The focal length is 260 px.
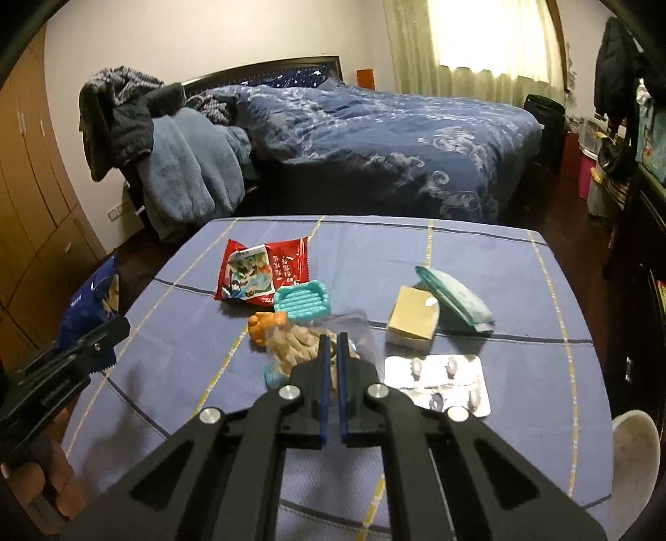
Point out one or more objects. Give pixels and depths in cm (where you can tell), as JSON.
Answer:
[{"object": "small box", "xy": [412, 318], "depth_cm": 19.6}, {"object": "teal soap dish", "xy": [302, 302], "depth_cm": 24.2}, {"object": "orange toy", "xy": [260, 327]}, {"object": "pill blister", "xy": [437, 383], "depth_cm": 17.1}, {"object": "teal packet", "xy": [454, 298], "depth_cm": 19.5}, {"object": "red snack wrapper", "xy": [258, 271], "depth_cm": 25.8}]

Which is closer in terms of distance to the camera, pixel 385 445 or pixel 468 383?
pixel 385 445

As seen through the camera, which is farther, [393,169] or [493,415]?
[393,169]

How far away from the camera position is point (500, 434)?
0.129 metres

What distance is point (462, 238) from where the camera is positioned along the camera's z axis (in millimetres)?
299

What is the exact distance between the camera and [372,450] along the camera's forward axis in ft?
0.470

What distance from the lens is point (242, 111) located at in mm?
636

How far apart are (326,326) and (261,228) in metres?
0.267

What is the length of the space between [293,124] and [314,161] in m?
0.191

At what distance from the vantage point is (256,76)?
1642mm

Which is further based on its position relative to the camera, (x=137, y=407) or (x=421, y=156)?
(x=421, y=156)

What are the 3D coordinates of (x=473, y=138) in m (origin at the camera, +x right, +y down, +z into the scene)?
(0.290, -0.288, 0.419)

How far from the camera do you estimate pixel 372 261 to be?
0.288 m

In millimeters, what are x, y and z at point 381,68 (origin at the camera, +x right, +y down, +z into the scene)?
(596, -2593, 2360)

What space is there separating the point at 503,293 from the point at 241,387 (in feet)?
0.876

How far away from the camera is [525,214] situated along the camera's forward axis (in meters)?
1.199

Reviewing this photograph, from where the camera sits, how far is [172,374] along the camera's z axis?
20.3cm

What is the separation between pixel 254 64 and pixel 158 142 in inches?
74.59
